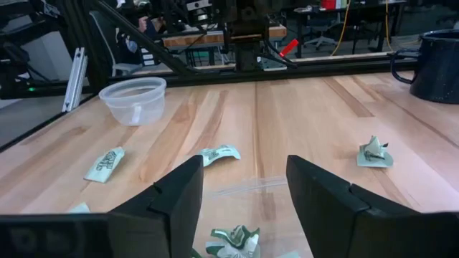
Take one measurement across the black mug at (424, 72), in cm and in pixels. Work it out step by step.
Actual size ~ 9.6 cm
Opposite edges: (424, 34), (424, 99)
Size in pixels = 99 - 34 = 65 px
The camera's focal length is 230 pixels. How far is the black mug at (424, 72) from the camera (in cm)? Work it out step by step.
Depth = focal length * actual size / size in pixels = 230 * 9.6 / 65 = 34.0 cm
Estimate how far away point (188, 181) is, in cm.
7.7
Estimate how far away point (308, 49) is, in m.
3.323
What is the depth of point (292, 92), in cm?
43.5
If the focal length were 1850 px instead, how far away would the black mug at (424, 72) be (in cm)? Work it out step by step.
Depth = focal length * actual size / size in pixels = 1850 * 9.6 / 65 = 273.2 cm
